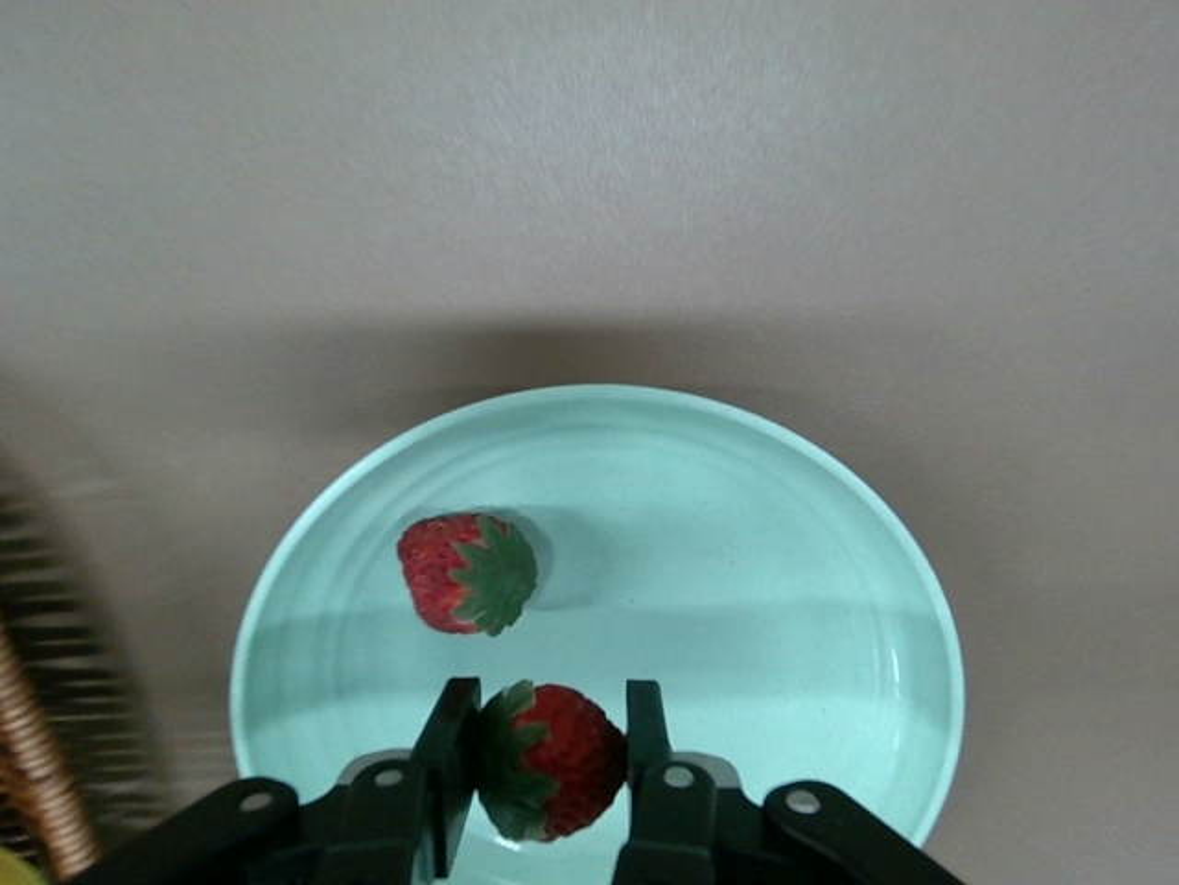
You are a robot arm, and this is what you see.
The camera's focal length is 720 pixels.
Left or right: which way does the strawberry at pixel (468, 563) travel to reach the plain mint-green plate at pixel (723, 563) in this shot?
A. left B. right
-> B. right
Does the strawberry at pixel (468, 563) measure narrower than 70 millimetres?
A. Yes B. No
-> A. Yes
